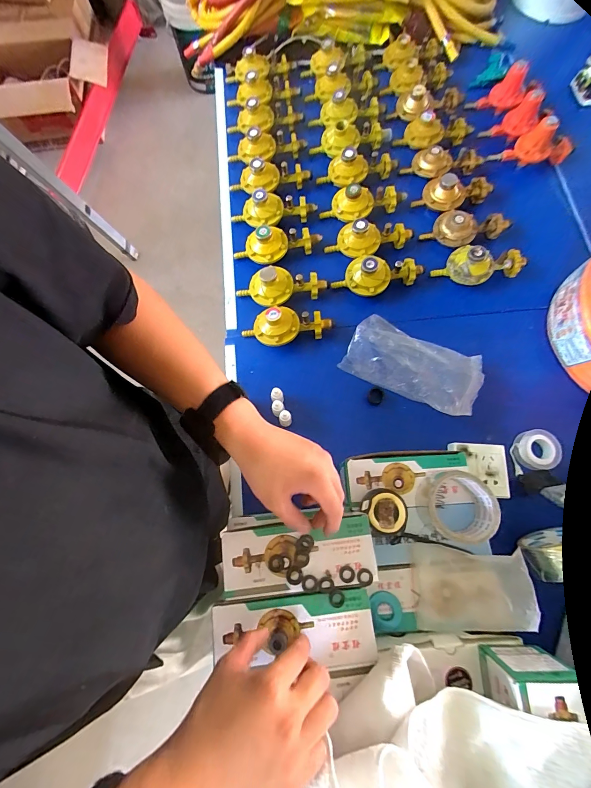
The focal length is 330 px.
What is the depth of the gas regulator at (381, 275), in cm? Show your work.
Edge pixels: (330, 283), (414, 282)
Actual size ≈ 16.1 cm
Size in pixels = √((414 − 330)² + (283 − 282)²) = 84 px
Distance = focal length × actual size / size in pixels = 330 × 16.1 / 84 = 63.3 cm
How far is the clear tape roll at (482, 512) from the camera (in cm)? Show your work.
Edge pixels: (426, 506), (499, 506)
Actual size ≈ 10.0 cm
Size in pixels = 499 − 426 = 73 px
Distance = focal length × actual size / size in pixels = 330 × 10.0 / 73 = 45.2 cm
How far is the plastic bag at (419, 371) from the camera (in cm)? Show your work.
Edge pixels: (350, 341), (479, 392)
Actual size ≈ 25.0 cm
Size in pixels = √((479 − 350)² + (392 − 341)²) = 139 px
Distance = focal length × actual size / size in pixels = 330 × 25.0 / 139 = 59.4 cm
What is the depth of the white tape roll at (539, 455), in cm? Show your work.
Edge pixels: (509, 452), (562, 452)
Actual size ≈ 9.0 cm
Size in pixels = 562 − 509 = 53 px
Distance = focal length × actual size / size in pixels = 330 × 9.0 / 53 = 56.0 cm
